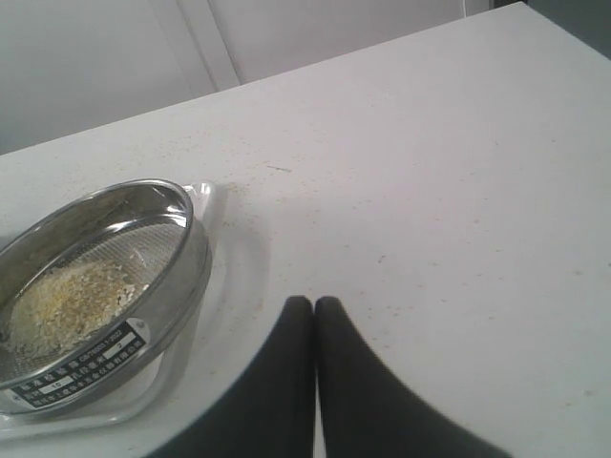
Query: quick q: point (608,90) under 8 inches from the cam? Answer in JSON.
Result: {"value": false}
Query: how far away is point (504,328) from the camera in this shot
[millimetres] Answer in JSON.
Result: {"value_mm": 275}
